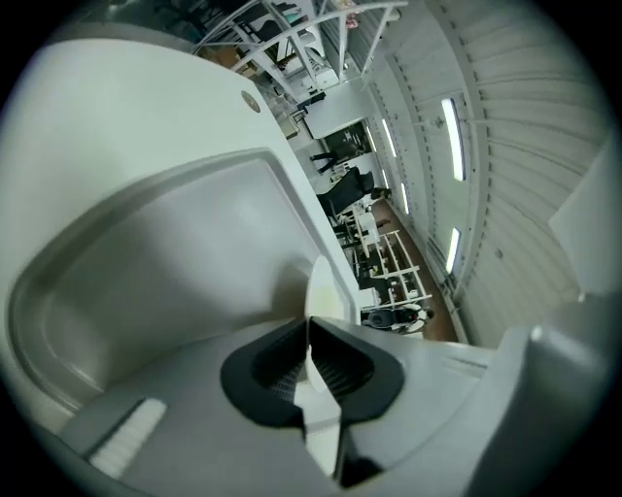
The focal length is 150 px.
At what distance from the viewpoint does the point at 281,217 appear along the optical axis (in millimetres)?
138

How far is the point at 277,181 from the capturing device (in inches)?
5.68

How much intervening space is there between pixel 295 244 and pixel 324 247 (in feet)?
0.169

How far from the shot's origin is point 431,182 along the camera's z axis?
223.0 centimetres

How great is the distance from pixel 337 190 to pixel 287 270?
1.171m

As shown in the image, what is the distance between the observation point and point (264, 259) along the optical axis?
10.9cm

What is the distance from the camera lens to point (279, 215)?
0.136 m

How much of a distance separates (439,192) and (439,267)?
1.504 m

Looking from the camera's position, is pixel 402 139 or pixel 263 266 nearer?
pixel 263 266

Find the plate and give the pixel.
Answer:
(327, 286)

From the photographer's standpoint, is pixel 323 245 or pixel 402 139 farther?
pixel 402 139

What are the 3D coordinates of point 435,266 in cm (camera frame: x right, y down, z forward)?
(274.5, 44.4, 263.3)

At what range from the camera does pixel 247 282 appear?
9.2 cm

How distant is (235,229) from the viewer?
0.091 metres

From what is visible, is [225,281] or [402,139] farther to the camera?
[402,139]

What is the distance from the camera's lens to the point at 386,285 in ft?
8.418

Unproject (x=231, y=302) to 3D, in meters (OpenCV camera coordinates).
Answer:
(-0.048, 0.034, 0.080)

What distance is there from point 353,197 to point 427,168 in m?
2.220
